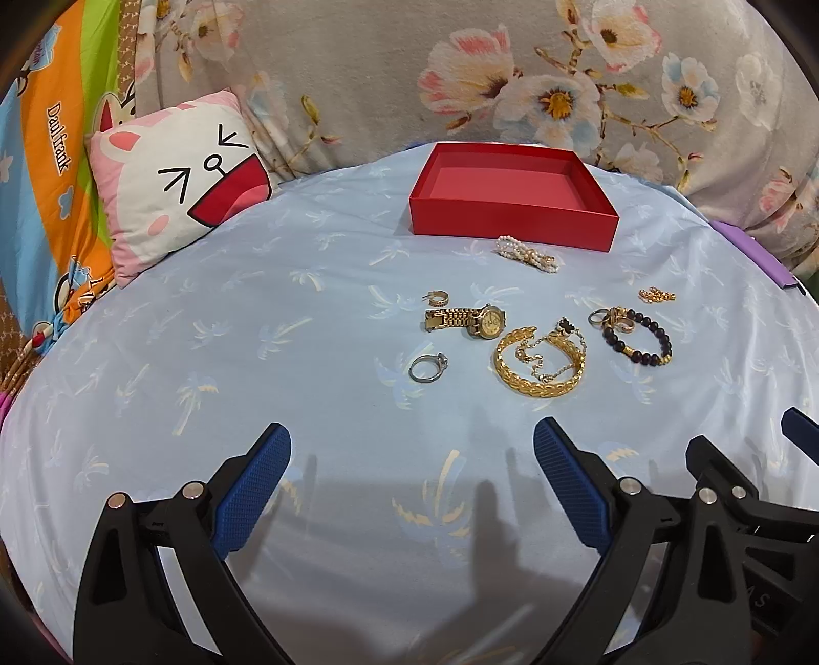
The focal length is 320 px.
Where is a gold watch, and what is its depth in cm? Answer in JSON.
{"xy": [487, 322], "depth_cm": 21.1}
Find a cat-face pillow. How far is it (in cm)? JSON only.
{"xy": [177, 172], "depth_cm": 37.3}
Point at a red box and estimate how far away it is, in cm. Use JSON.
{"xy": [473, 190], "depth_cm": 43.1}
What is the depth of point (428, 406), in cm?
17.4
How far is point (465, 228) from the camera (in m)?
0.339
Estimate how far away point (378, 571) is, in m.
0.106
